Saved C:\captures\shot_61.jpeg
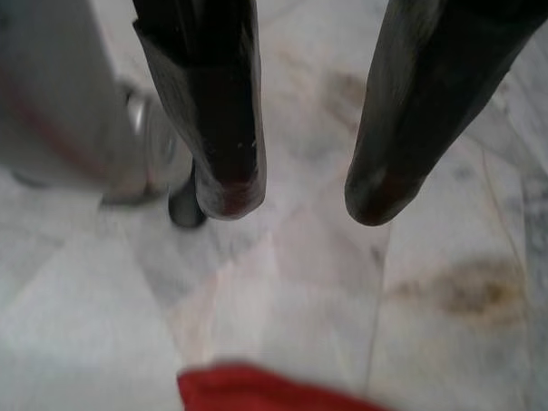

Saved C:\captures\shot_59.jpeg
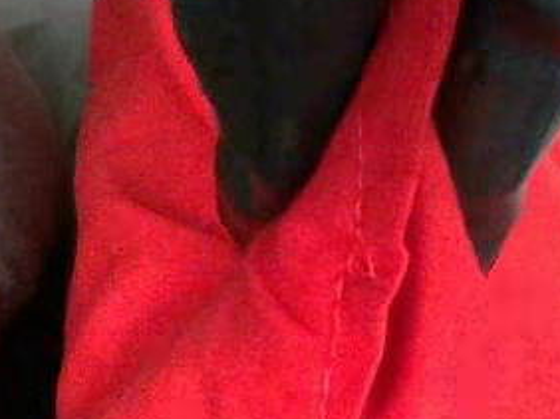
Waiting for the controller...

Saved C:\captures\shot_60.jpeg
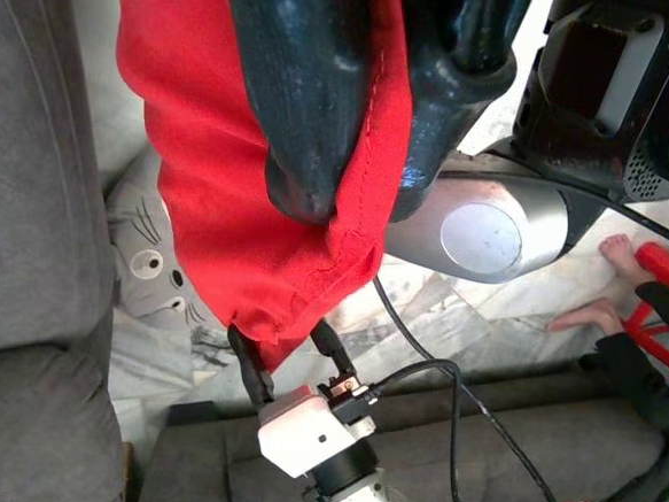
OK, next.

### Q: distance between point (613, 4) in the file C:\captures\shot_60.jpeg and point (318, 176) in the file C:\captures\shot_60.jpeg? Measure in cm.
About 24.5 centimeters, straight-line.

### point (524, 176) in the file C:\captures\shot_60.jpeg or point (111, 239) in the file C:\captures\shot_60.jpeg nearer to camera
Point (524, 176) in the file C:\captures\shot_60.jpeg is nearer the lens.

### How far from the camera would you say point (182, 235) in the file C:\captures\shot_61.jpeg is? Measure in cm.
Close to 59.4 centimeters.

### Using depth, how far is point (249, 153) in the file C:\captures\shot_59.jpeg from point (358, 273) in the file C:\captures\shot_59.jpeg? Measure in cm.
About 1.4 centimeters apart.

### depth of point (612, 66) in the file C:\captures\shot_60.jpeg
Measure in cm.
Somewhere near 22.9 centimeters.

